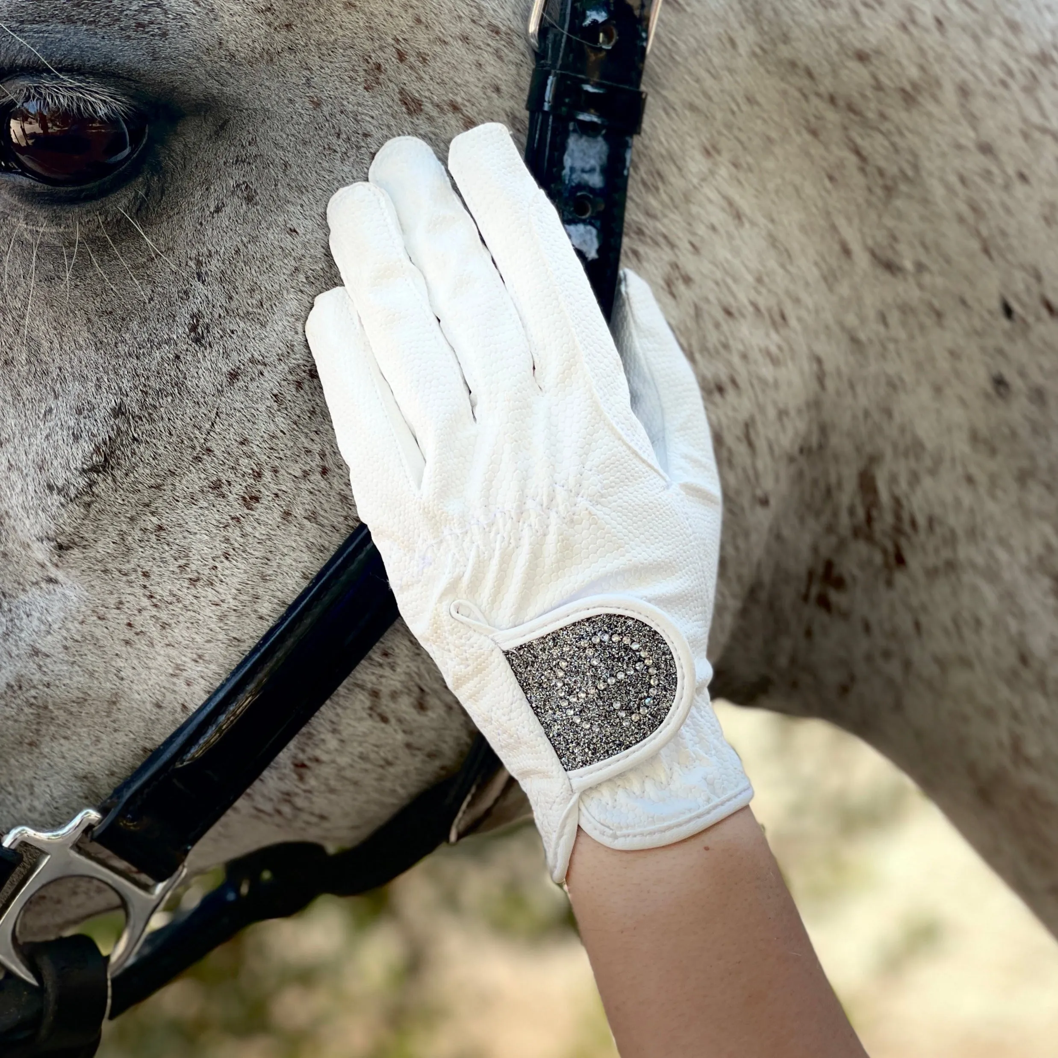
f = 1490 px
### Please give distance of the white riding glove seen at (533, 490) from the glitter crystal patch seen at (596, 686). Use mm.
About 62 millimeters.

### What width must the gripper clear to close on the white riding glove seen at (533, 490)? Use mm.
About 105 millimeters.

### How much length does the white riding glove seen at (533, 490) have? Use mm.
About 227 millimeters.

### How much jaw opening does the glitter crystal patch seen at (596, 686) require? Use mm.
About 45 millimeters.

